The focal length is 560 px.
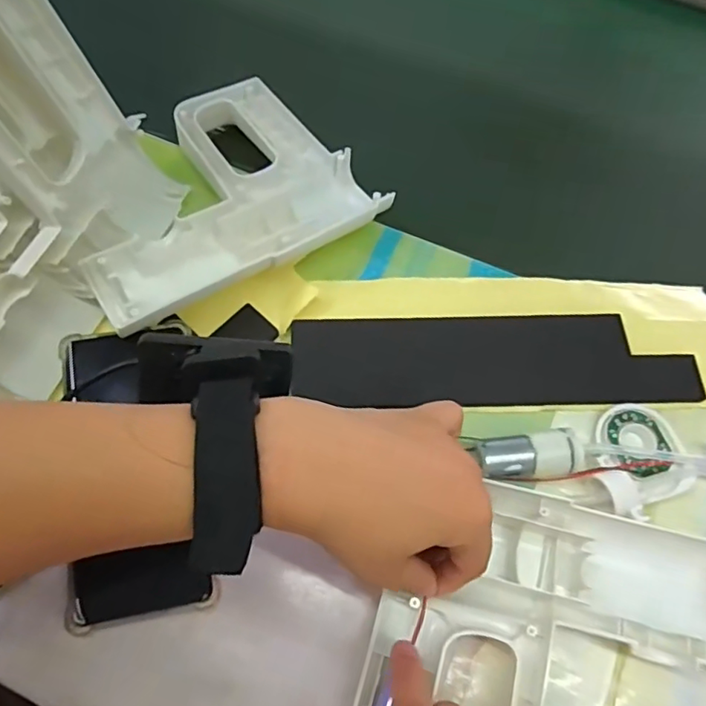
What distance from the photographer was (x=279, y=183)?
401 millimetres

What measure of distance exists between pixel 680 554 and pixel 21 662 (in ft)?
1.16

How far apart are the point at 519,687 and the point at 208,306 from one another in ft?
0.89

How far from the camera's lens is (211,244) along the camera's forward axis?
0.37m

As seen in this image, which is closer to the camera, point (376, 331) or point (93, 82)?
point (93, 82)

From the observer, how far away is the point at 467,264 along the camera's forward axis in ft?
1.33

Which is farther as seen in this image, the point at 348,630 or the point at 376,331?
the point at 376,331

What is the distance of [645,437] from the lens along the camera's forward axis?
0.35 meters

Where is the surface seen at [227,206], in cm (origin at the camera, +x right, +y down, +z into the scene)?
(-8.4, -9.8, 37.1)

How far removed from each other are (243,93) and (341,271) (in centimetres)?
18.4

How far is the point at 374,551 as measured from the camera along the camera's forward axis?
232 millimetres

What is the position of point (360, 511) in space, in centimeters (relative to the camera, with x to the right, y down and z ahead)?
(0.2, 6.3, 22.6)

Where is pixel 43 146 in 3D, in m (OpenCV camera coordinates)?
(-0.193, -0.129, 0.339)

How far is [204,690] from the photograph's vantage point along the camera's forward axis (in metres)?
0.28

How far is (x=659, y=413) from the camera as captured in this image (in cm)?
36.6

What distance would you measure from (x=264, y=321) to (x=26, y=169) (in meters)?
0.16

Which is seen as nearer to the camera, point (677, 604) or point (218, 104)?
point (677, 604)

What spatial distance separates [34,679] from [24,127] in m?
0.31

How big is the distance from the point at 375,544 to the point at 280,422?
0.210ft

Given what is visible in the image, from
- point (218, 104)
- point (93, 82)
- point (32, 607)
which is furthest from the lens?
point (218, 104)

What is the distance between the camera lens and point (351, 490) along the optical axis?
0.735ft

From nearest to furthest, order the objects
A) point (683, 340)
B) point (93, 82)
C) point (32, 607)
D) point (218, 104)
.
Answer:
1. point (32, 607)
2. point (93, 82)
3. point (683, 340)
4. point (218, 104)

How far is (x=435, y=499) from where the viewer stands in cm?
23.9
